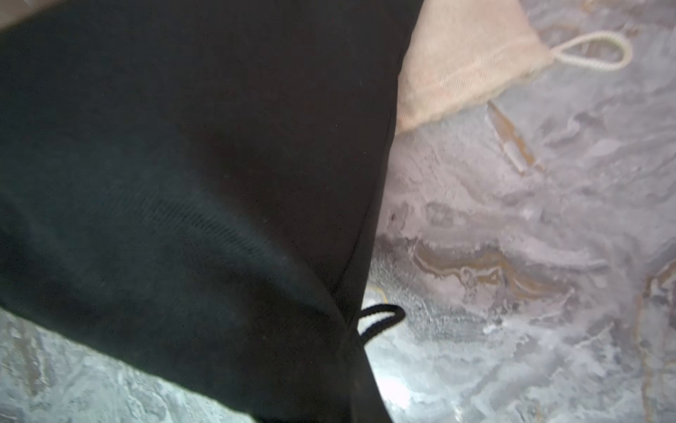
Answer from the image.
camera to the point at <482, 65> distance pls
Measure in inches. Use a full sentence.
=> The point at <482, 65> has a depth from the camera of 6.2in.
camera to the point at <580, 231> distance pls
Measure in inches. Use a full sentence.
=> The point at <580, 231> has a depth from the camera of 5.4in.
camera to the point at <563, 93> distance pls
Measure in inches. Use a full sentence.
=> The point at <563, 93> has a depth from the camera of 5.8in.
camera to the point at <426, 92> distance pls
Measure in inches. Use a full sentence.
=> The point at <426, 92> has a depth from the camera of 6.4in.
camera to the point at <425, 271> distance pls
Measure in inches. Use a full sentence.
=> The point at <425, 271> has a depth from the camera of 6.1in.
